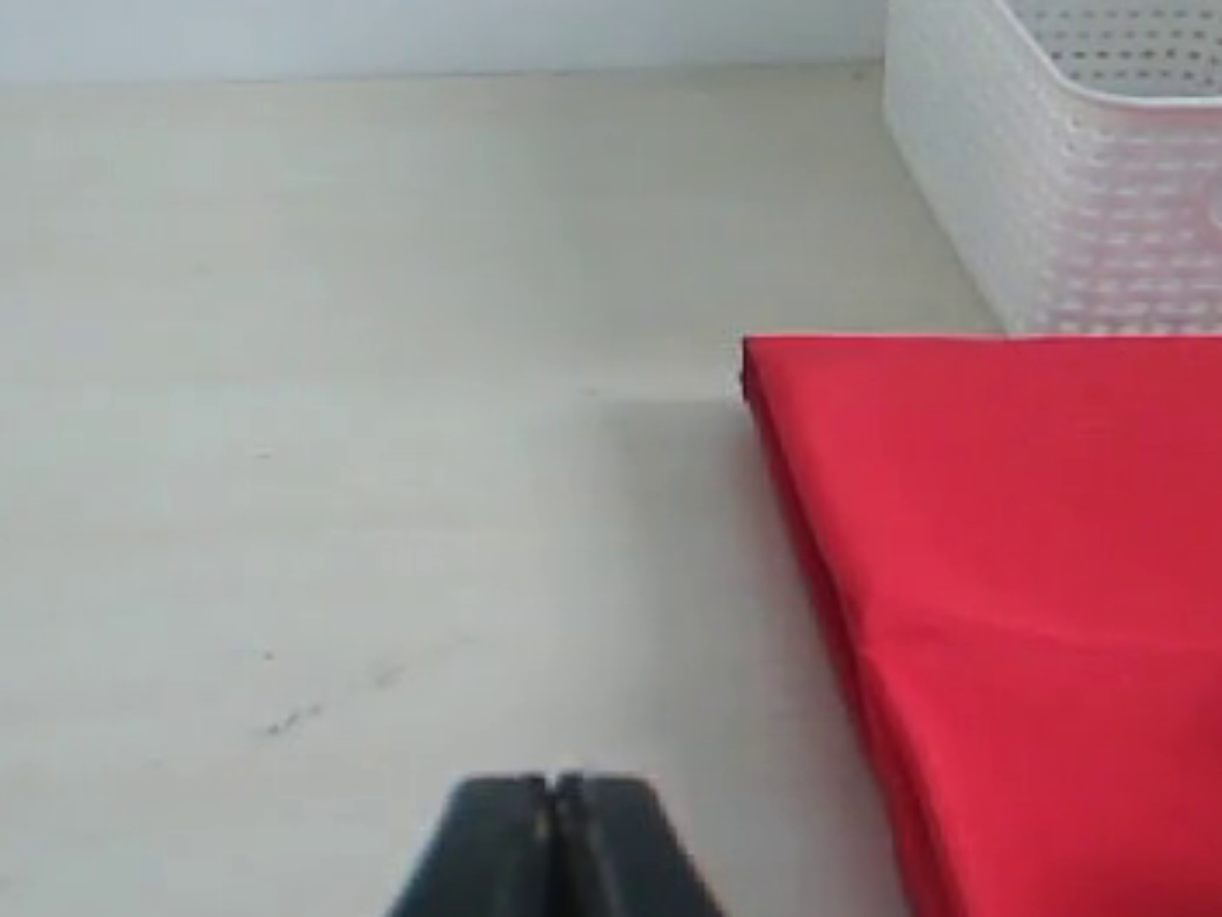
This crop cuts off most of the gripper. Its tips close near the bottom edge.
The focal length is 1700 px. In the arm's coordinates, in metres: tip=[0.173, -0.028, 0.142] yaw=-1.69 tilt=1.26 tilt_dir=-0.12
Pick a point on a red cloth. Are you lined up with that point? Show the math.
Red cloth: at (1199, 626)
Going straight down, the gripper lands: below the image
Offset right in the image ≈ 0.148 m
Offset up in the image ≈ 0.206 m
Image right, in the arm's axes = (cos(yaw), sin(yaw)) = (cos(-1.69), sin(-1.69)) = (-0.119, -0.993)
Image up, in the arm's axes = (-sin(yaw), cos(yaw)) = (0.993, -0.119)
Move = offset right × image right + offset up × image up = 0.148 × (-0.119, -0.993) + 0.206 × (0.993, -0.119) = (0.187, -0.171) m
Target = tip + move = (0.173, -0.028) + (0.187, -0.171) = (0.360, -0.199) m
Distance to move = √(0.187² + (-0.171)²) = 0.253 m
Lined up (within 0.02 m)? 0.253 ≥ 0.02, so no
